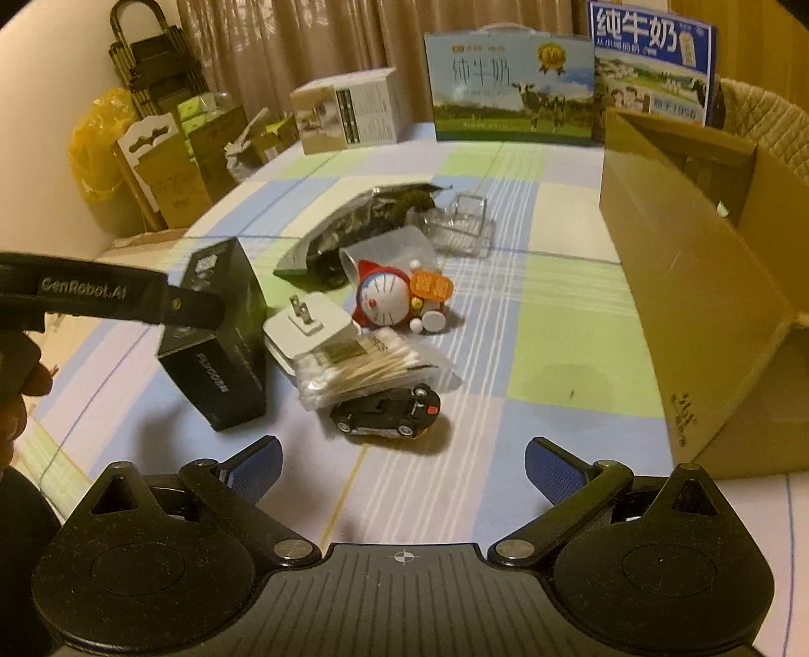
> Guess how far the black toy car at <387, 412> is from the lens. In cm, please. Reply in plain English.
The depth of the black toy car at <387, 412> is 21.3 centimetres.
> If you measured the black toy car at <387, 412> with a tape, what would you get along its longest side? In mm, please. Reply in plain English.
The estimated length of the black toy car at <387, 412> is 63 millimetres.
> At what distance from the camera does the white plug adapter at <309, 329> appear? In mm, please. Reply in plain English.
The camera is separated from the white plug adapter at <309, 329> by 257 millimetres.
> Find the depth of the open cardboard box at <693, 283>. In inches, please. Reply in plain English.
The z-distance from the camera to the open cardboard box at <693, 283> is 6.4 inches.
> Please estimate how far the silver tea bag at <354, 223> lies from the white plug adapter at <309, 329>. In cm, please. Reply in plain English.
The silver tea bag at <354, 223> and the white plug adapter at <309, 329> sit about 12.9 centimetres from each other.
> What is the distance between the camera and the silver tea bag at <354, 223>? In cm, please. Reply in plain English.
The silver tea bag at <354, 223> sits 33.4 centimetres from the camera.
